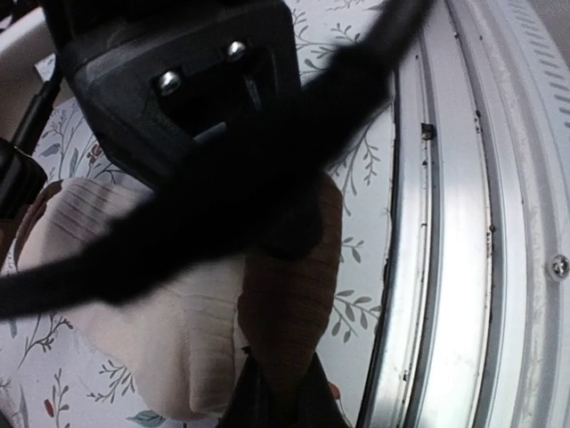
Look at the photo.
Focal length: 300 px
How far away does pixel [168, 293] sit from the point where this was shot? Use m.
About 0.115 m

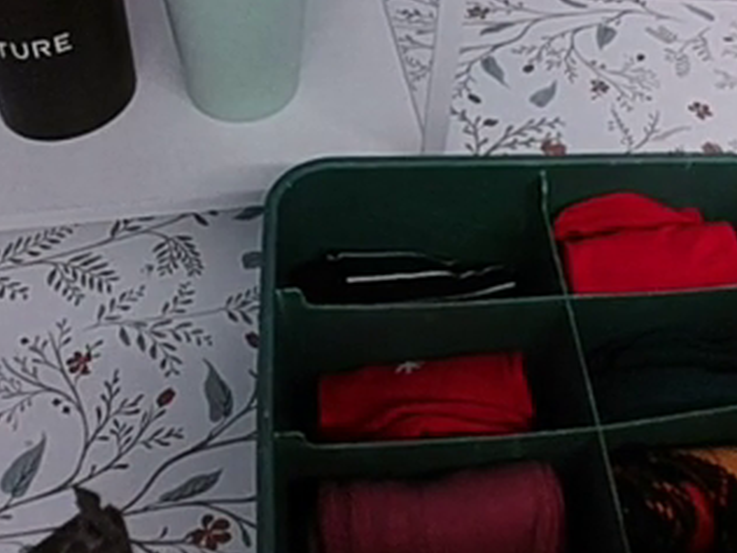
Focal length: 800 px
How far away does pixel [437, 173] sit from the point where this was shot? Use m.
About 0.327 m

